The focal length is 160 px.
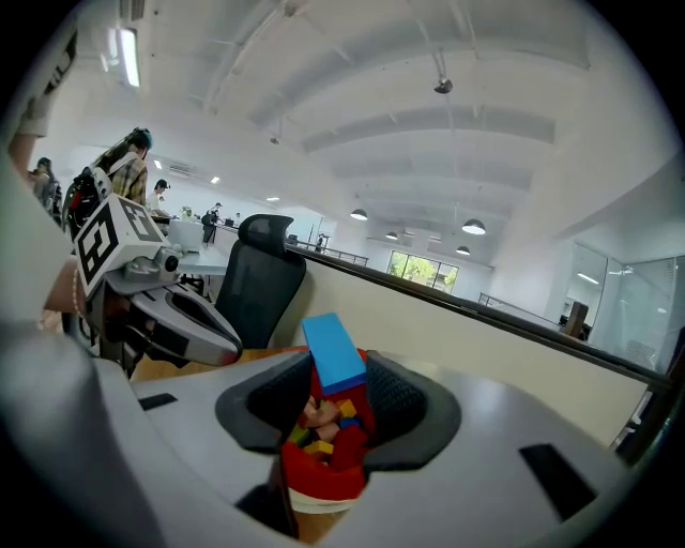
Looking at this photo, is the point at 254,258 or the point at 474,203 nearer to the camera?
the point at 254,258

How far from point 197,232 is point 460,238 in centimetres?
673.1

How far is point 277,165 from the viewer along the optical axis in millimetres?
3975

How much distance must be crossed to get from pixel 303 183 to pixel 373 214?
2.77 m

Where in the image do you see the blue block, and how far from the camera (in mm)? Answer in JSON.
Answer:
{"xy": [334, 350], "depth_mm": 110}

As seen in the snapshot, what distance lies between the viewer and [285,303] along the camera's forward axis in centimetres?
59.4

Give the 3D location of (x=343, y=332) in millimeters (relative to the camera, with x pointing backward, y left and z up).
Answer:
(-121, -3, -48)

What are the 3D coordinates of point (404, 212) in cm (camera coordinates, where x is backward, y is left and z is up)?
(-548.8, -236.7, 214.5)

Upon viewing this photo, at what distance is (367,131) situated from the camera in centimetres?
280.9

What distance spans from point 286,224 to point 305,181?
16.323 ft

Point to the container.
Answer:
(318, 481)

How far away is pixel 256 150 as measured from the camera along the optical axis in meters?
3.39

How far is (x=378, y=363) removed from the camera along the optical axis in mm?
88

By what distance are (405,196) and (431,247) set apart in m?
2.15

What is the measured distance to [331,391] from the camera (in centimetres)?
9.5

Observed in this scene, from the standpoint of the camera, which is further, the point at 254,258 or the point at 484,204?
the point at 484,204

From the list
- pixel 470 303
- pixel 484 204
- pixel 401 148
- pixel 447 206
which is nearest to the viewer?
pixel 470 303

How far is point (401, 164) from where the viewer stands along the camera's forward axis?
11.335 ft

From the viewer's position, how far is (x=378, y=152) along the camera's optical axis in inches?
132.08
